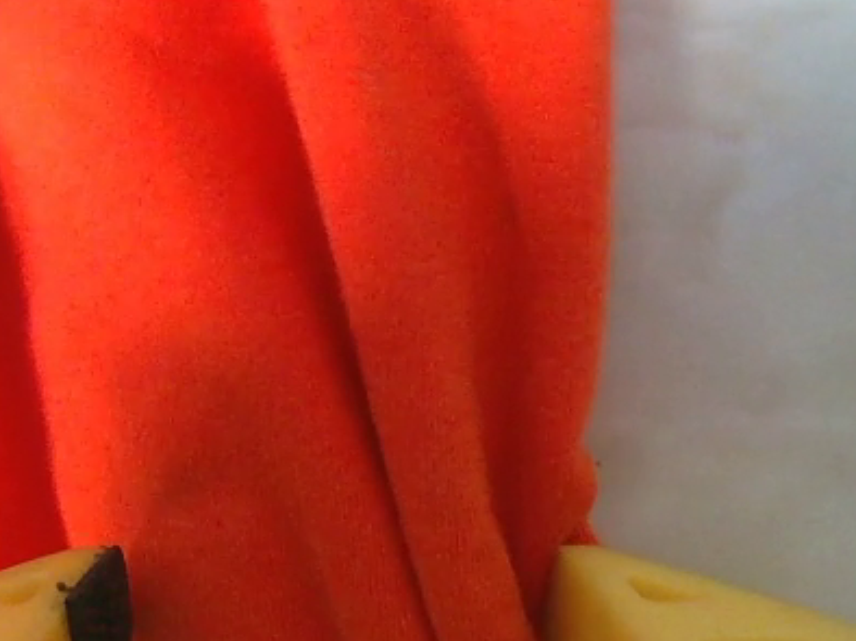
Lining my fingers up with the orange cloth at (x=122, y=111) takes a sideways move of 0.025 meters to the left.
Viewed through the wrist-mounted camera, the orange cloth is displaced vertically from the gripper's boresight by 0.046 meters up.
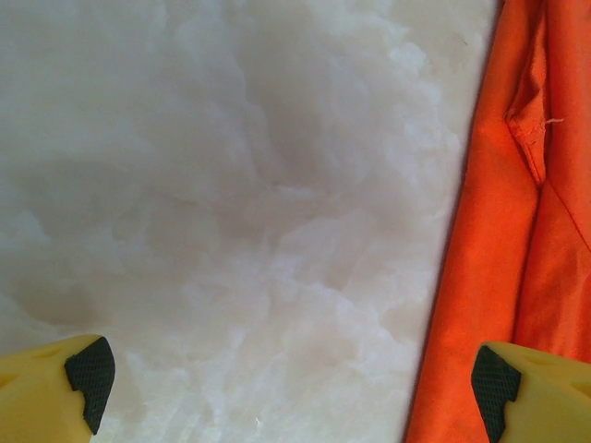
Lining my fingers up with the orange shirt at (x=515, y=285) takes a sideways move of 0.115 meters to the right.
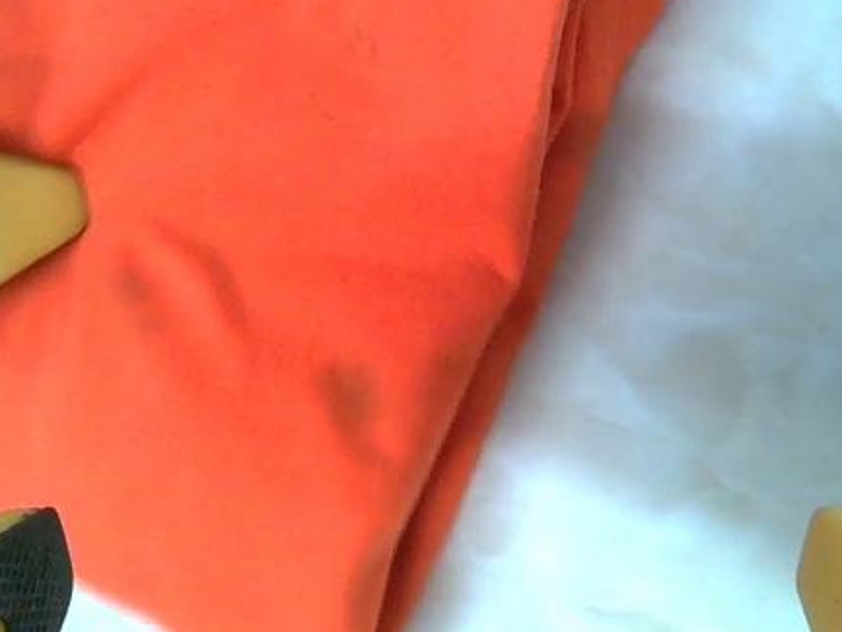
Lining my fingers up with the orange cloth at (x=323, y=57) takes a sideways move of 0.024 meters to the left.
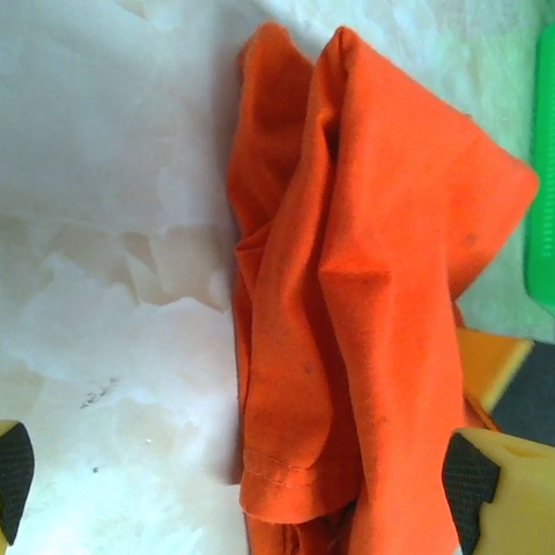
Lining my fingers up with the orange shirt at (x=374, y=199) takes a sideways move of 0.039 meters to the right.
